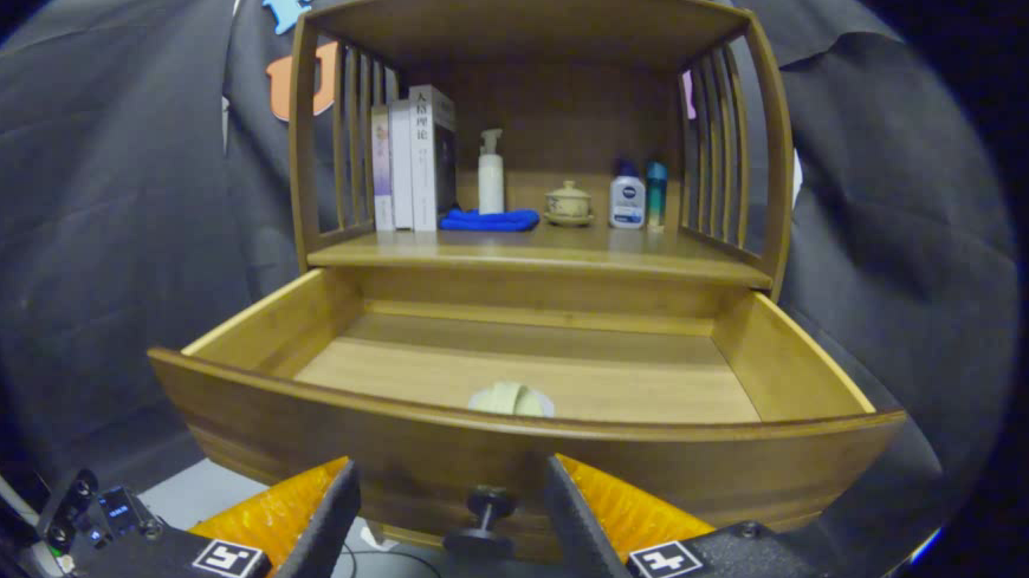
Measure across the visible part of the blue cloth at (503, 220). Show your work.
True size ≈ 15.1 cm
Edges: (440, 220), (538, 221)
Size in the image = √((538 − 440)² + (221 − 220)²) = 98 px
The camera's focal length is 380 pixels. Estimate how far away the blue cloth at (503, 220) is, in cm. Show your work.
Distance from the camera = focal length × true size ÷ size in the image = 380 × 15.1 ÷ 98 = 58.6 cm
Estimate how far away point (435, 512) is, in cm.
18.6
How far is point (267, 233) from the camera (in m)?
1.093
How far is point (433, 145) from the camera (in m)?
0.516
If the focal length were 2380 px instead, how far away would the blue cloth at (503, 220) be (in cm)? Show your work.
Distance from the camera = focal length × true size ÷ size in the image = 2380 × 15.1 ÷ 98 = 366.7 cm
